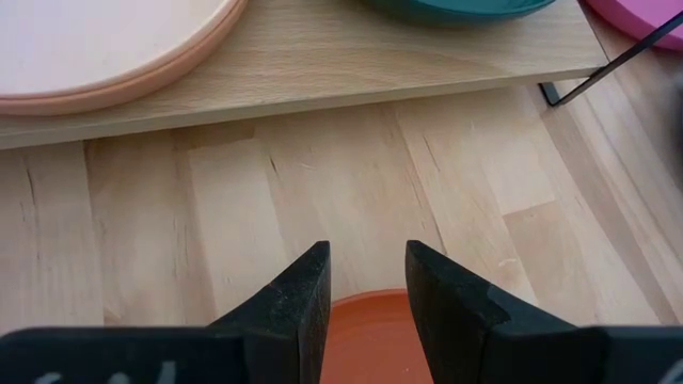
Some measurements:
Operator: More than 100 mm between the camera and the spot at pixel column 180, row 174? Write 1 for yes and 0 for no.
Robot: 1
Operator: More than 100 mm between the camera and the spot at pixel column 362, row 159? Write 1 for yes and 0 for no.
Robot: 1
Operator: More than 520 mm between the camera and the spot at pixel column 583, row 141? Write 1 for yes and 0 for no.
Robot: 0
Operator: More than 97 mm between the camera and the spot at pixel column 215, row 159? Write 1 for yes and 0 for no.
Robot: 1
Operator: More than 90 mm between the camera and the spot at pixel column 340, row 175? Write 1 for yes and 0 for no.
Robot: 1
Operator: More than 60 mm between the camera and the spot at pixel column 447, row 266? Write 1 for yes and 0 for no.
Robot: 1
